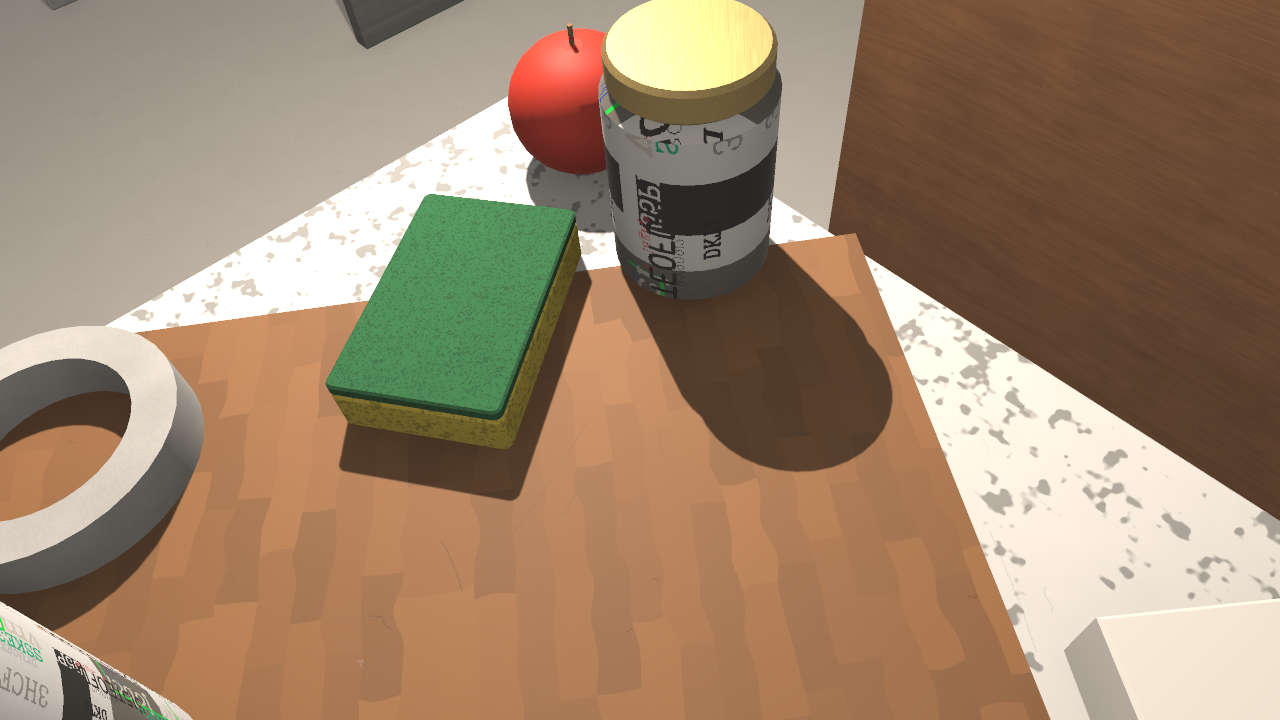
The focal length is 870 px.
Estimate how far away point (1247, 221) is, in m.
0.58
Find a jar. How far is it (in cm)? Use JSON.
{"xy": [690, 143], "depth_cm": 32.0}
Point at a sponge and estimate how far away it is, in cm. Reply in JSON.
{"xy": [459, 321], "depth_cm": 36.1}
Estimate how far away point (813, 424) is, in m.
0.35
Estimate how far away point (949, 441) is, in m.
0.34
